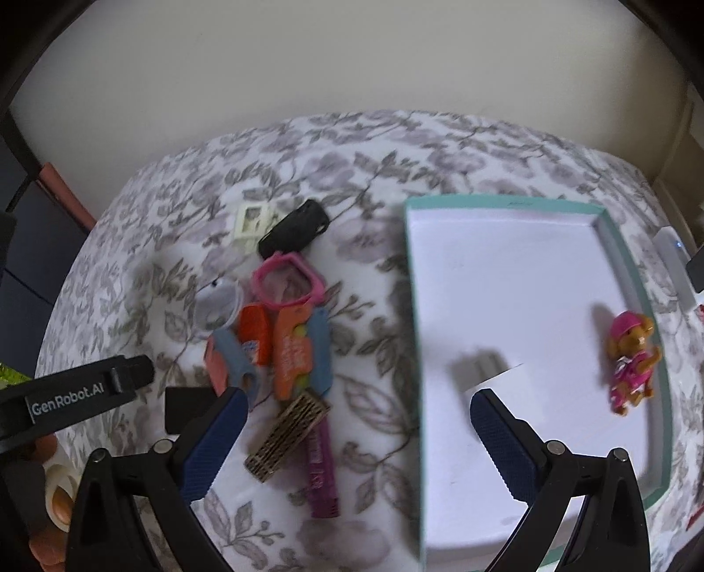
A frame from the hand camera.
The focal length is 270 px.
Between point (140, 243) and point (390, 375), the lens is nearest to point (390, 375).
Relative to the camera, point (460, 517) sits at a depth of 5 inches.
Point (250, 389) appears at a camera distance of 6 inches.
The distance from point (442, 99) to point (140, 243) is 21 inches.
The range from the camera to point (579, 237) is 8 inches.
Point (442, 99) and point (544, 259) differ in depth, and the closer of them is point (544, 259).
